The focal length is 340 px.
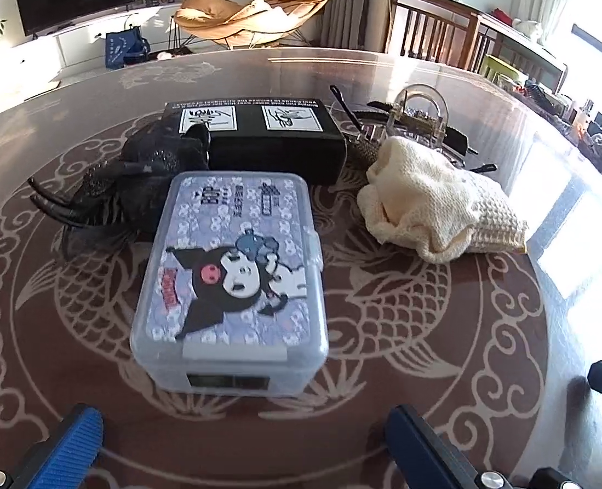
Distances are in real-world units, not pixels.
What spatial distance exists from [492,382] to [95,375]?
164 millimetres

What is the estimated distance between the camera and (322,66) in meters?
0.378

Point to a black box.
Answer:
[267, 138]

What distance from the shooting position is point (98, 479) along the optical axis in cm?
7.5

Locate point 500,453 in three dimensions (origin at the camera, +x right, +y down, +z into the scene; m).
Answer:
(0.087, 0.077, 0.101)

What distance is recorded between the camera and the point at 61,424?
7.0 cm

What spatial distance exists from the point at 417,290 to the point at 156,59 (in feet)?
7.153

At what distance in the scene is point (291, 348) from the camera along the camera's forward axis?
0.087 metres

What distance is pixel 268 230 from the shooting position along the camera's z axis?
0.371 ft

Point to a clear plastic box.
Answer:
[229,281]

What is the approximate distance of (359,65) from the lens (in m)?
0.407

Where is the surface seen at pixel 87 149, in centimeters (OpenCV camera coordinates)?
(-14.9, -7.7, 20.4)

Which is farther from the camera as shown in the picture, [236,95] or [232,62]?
[232,62]

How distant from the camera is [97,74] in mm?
1843

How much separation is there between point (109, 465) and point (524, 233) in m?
0.224

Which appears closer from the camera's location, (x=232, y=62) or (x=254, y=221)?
(x=254, y=221)

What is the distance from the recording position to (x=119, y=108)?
0.837 ft

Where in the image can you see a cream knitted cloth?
[437, 204]

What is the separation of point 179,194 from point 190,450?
0.300 feet

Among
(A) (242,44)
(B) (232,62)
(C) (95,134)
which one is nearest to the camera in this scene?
(C) (95,134)
